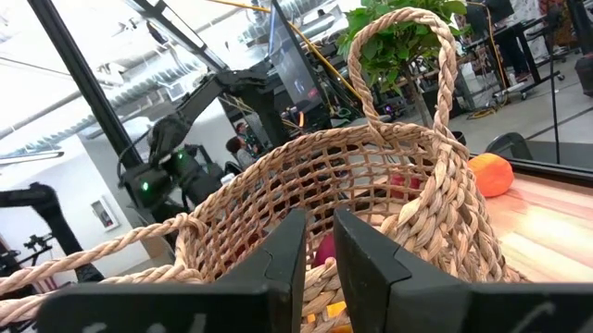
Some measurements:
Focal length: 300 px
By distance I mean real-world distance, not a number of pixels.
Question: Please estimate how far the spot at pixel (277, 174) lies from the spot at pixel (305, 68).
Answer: approximately 0.759 meters

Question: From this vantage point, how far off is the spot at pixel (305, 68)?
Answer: approximately 1.070 meters

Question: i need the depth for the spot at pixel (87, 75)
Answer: approximately 0.689 meters

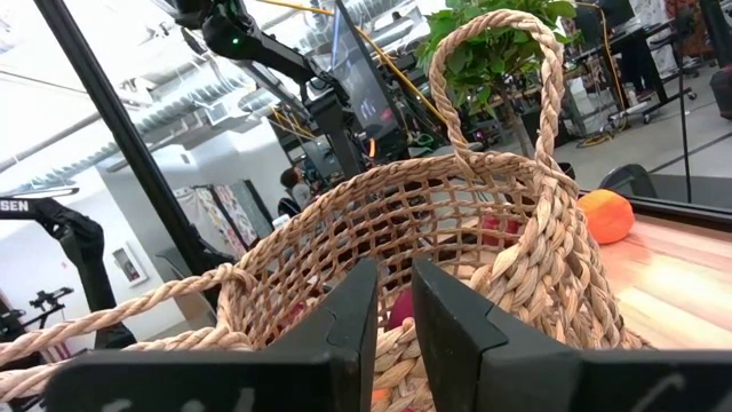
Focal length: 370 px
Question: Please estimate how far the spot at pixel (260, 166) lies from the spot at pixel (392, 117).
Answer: approximately 4.515 meters

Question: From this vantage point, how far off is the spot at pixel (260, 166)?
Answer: approximately 5.303 meters

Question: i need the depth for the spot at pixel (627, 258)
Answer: approximately 0.461 meters

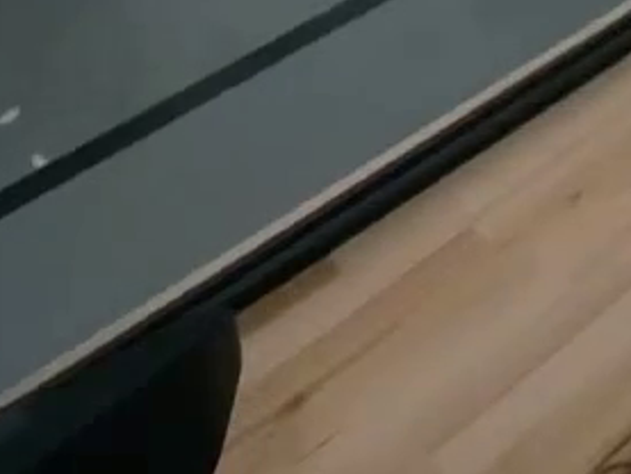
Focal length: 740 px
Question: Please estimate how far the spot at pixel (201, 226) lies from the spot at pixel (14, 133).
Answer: approximately 0.550 meters

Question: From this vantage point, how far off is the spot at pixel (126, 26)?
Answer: approximately 1.964 meters

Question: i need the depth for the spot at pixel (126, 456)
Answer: approximately 0.079 meters

